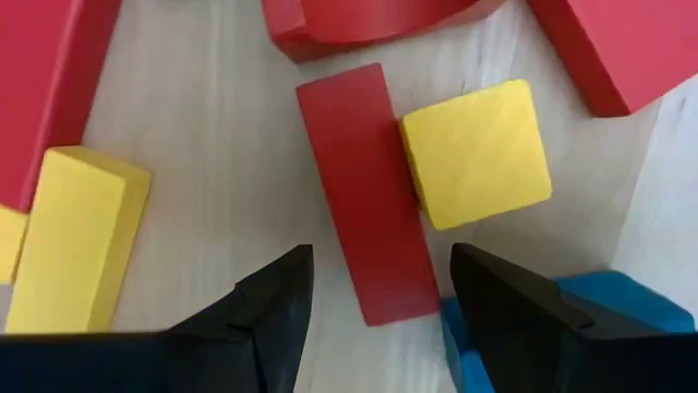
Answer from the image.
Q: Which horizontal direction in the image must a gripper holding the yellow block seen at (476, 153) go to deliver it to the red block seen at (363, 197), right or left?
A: left
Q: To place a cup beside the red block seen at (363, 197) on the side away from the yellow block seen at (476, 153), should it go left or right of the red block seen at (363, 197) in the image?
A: left
